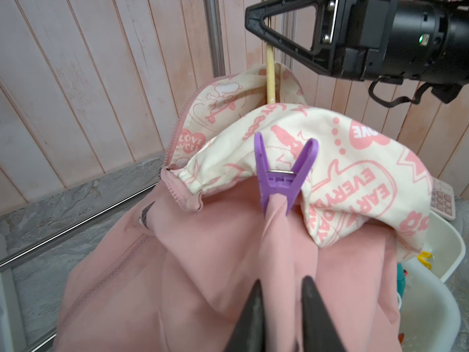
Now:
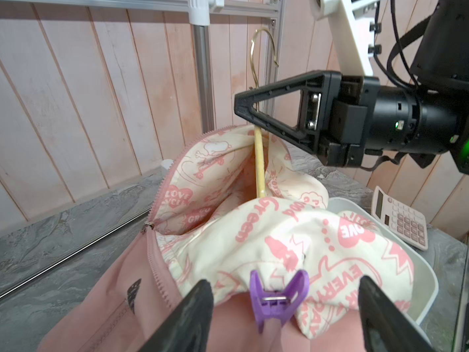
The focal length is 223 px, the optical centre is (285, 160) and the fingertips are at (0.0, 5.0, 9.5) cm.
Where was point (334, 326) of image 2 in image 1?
[344, 240]
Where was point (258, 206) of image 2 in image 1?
[265, 110]
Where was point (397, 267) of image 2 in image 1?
[414, 175]
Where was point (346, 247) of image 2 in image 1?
[358, 149]
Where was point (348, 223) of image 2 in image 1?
[361, 124]
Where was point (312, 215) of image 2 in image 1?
[322, 113]
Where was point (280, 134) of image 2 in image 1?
[293, 51]
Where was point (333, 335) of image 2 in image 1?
[343, 256]
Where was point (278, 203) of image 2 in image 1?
[286, 106]
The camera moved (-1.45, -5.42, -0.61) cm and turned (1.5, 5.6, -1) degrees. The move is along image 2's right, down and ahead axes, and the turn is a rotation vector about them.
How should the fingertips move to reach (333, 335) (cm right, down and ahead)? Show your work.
In image 1: (343, 256)
Lens distortion: small
Corrected for the turn = (343, 256) rotated by (-1.5, -5.6, 1) degrees = (319, 262)
Shift in y = 262 − 335 = -73 px
Pixels from centre = 262 − 160 = 102 px
Depth = (focal length × move down − pixels from centre × move ahead) ÷ shift = (223 × (-5.42) − 102 × (-0.61)) ÷ (-73) = (-1208.66 − (-62.22)) ÷ (-73) = -1146.44 ÷ (-73) = 15.7 cm
Right of the camera ≈ 3.5 cm
Down from the camera ≈ 11.5 cm
From the fingertips = (right, down, depth) − fingertips = (3.5, 11.5, 15.7) − (0.0, 5.0, 9.5) = (3.5, 6.5, 6.2) cm
Between the fingers? no
